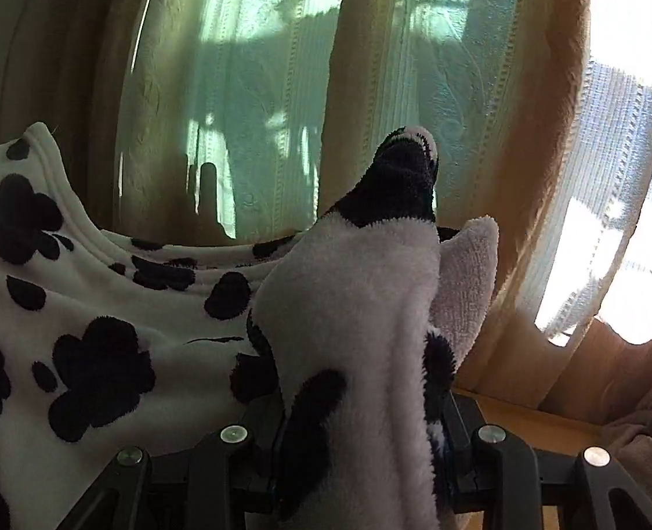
Operator: Could you figure out which of point (434,397) and point (640,300) is farther away?
Robot: point (640,300)
Operator: Is point (94,219) out past 100 cm from the camera?
Robot: no
Operator: How far back from the lens is point (314,433)?
Robot: 7.3 cm
Operator: What's the camera depth reading for point (172,121)?
Robot: 64.5 cm
Operator: Which is farther from the spot the photo was taken from, point (344,346) or point (507,295)?
Robot: point (507,295)
